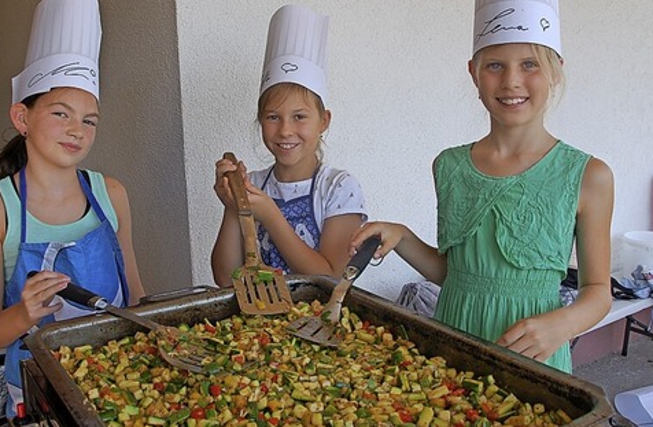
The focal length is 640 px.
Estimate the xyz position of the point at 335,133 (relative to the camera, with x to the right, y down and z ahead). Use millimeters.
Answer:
(27, -250, 1993)

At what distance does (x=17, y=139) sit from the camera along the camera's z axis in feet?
4.19

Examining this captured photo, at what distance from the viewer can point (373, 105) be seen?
6.82 ft

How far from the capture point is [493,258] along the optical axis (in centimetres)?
120

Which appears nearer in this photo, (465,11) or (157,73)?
(157,73)

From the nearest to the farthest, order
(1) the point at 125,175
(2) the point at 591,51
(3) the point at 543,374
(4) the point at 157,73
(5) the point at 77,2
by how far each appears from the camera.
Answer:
(3) the point at 543,374 → (5) the point at 77,2 → (4) the point at 157,73 → (1) the point at 125,175 → (2) the point at 591,51

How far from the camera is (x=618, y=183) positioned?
3211mm

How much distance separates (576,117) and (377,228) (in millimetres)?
2092

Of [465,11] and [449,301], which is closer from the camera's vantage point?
[449,301]

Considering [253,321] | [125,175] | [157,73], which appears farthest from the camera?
[125,175]

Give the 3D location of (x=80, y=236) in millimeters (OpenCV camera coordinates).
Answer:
(-465, 44, 1178)

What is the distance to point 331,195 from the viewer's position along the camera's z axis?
1384mm

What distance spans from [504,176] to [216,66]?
845 mm

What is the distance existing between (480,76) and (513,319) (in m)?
0.44

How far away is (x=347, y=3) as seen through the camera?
1.91 metres

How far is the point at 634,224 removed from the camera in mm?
3373

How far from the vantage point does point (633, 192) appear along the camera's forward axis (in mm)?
3312

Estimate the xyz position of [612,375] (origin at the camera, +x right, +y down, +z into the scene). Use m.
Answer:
(1.25, 0.71, 2.89)

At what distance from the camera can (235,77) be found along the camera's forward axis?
67.5 inches

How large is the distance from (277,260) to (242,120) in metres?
0.56

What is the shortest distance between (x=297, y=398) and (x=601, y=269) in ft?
2.01

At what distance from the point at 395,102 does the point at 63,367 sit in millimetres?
1558

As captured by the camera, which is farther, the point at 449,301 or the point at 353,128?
the point at 353,128
